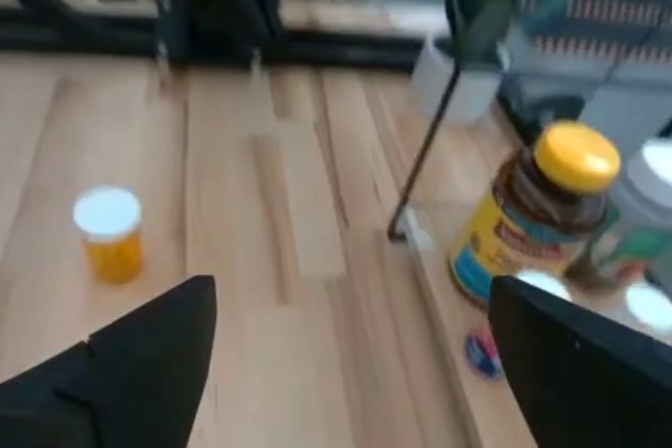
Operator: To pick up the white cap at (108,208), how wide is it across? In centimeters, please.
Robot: Close to 4.4 cm.
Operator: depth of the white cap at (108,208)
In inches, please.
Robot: 14.3 in, roughly.
